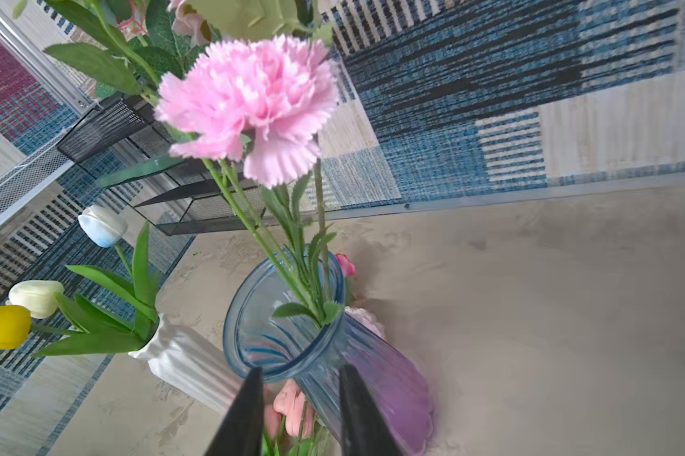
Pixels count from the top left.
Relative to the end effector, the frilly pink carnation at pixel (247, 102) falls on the left.
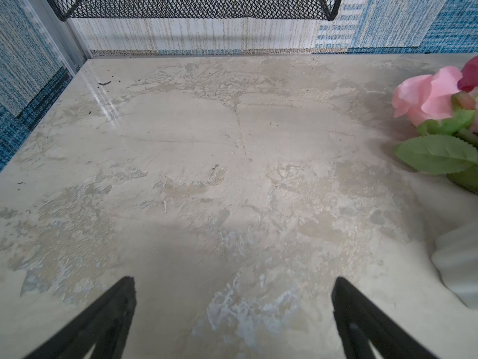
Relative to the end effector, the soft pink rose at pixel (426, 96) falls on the right.
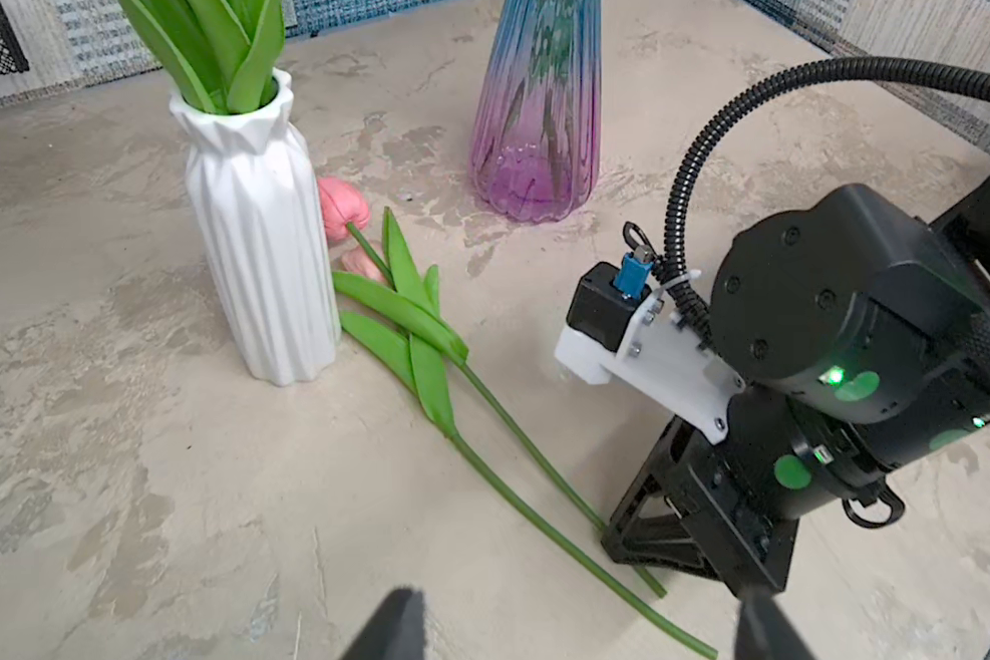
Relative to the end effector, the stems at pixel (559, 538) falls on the left.
